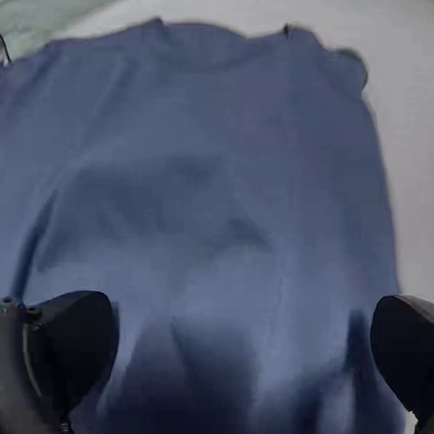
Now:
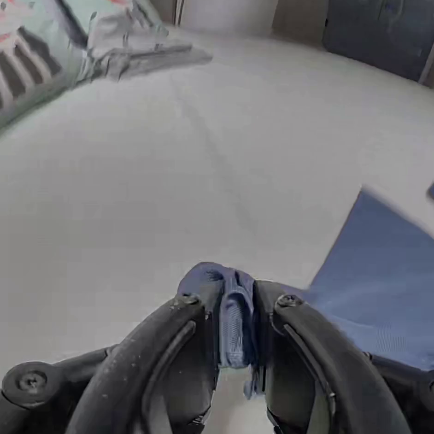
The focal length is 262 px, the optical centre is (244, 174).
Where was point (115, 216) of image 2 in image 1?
hidden
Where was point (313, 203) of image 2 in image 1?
out of view
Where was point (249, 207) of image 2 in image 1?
[392, 79]
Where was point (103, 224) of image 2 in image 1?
hidden
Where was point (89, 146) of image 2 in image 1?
[195, 20]
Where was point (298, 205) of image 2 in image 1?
out of view
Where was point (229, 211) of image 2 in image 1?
[375, 79]
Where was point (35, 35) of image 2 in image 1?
out of view
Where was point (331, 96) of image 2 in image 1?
[424, 15]
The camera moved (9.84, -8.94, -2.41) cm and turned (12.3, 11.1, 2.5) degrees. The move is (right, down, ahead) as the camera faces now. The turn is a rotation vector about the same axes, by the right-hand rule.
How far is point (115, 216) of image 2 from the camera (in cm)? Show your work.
In image 1: hidden, so can't triangulate
Depth ≈ 26.4 cm
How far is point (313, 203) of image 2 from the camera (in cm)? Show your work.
In image 1: out of view, so can't triangulate
Depth ≈ 32.7 cm
